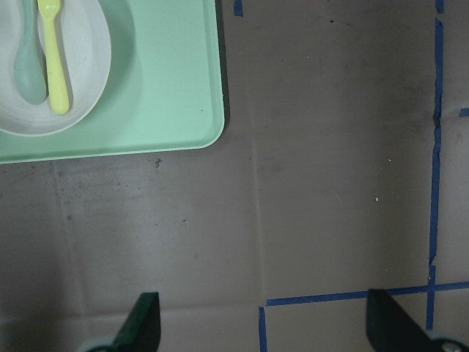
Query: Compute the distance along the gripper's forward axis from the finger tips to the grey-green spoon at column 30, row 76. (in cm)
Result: 25.7 cm.
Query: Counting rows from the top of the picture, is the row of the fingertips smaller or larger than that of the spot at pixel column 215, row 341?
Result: Smaller.
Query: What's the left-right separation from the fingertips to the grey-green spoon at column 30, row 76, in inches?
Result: 10.2 in left.
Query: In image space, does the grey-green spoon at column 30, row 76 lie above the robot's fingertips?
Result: Yes.
